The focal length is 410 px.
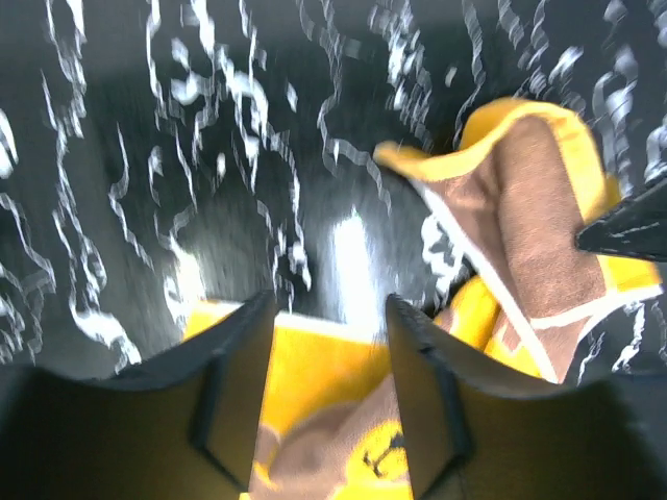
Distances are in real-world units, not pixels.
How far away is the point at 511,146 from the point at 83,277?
0.26 m

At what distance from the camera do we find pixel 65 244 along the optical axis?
238 mm

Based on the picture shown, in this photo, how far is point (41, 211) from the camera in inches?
9.25

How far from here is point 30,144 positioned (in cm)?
23.2

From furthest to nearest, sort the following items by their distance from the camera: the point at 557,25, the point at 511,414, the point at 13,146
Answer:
the point at 557,25 → the point at 13,146 → the point at 511,414

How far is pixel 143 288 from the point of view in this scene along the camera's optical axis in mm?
245

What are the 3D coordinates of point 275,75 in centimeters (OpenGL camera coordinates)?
(-3.6, 10.9, -24.7)

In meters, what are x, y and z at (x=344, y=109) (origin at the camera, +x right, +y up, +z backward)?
(0.006, 0.090, -0.254)

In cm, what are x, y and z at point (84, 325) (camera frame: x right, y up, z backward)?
(-15.0, -4.3, -24.2)

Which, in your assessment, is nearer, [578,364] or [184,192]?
[184,192]

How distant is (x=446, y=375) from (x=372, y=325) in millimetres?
189

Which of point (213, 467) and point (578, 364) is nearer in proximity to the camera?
point (213, 467)

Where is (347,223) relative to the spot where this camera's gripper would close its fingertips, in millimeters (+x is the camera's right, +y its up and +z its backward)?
(10, 39, -109)

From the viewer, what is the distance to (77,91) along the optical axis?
23.3cm

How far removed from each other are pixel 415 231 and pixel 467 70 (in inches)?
4.34

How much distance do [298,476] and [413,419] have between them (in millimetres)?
150

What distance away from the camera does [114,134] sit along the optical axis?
23.7 centimetres

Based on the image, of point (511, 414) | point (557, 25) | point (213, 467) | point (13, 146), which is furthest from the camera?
point (557, 25)

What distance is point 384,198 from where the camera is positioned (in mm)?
260

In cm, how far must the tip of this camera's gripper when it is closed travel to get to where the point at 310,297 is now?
11.0

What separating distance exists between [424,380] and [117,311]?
21.6 centimetres

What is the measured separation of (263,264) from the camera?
0.25 metres

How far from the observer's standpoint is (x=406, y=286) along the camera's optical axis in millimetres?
266

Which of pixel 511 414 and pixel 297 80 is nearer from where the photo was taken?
pixel 511 414

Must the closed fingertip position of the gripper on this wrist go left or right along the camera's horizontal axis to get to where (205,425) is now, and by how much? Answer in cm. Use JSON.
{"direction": "left", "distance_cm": 2.2}

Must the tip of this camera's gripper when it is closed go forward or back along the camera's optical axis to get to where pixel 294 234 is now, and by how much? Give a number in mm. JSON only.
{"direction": "forward", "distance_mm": 105}

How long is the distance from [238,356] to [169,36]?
0.729 ft
